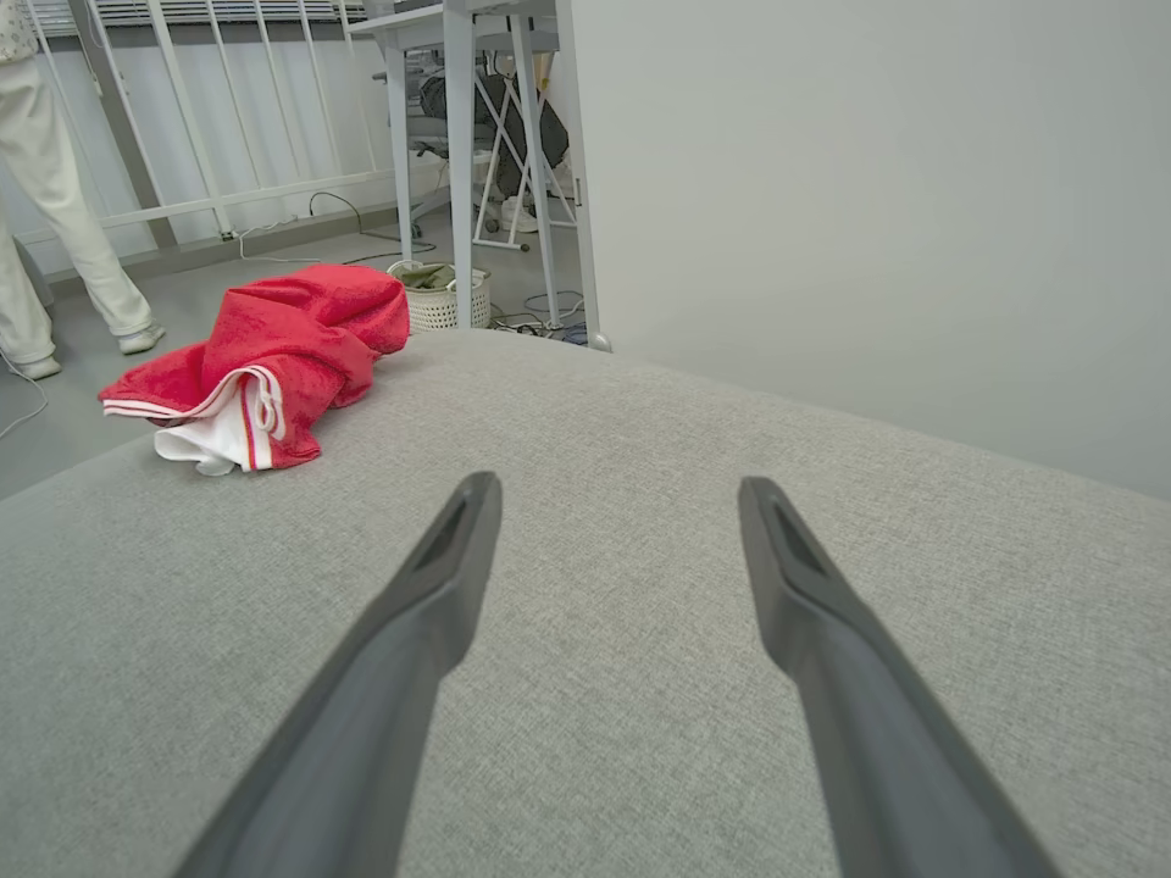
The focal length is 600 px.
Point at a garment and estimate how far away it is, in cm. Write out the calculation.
Location: (265, 348)
Endpoints: (166, 458), (393, 277)
Apparent size = sqrt((393 - 166)^2 + (458 - 277)^2) = 290 px
Physical size ≈ 20.9 cm
Depth = focal length * physical size / apparent size = 600 * 20.9 / 290 = 43.2 cm
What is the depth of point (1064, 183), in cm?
42.7
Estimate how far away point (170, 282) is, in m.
2.480
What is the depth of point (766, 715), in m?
0.201
